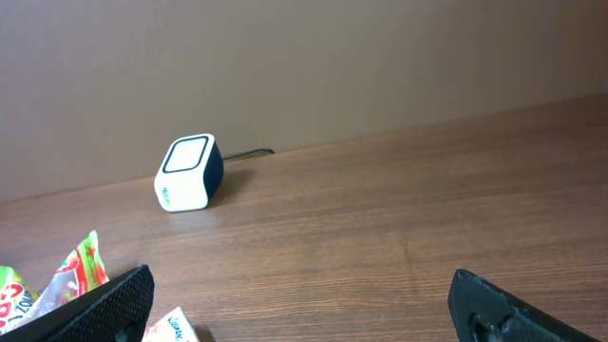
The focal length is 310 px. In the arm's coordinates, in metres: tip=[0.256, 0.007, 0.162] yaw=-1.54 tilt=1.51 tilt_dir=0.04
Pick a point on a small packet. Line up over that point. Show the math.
Small packet: at (17, 298)
Spot straight below the gripper: below the image
Error right in the image ≈ -0.337 m
Error up in the image ≈ 0.154 m
Image right, in the arm's axes = (cos(yaw), sin(yaw)) = (cos(-1.54), sin(-1.54)) = (0.031, -1.000)
Image up, in the arm's axes = (-sin(yaw), cos(yaw)) = (1.000, 0.031)
Move = error right · image right + error up · image up = -0.337 · (0.031, -1.000) + 0.154 · (1.000, 0.031) = (0.144, 0.342) m
Target = tip + move = (0.256, 0.007) + (0.144, 0.342) = (0.400, 0.349) m
Distance to move = √(0.144² + 0.342²) = 0.371 m
Lined up before moving (within 0.02 m)? 0.371 ≥ 0.02, so no
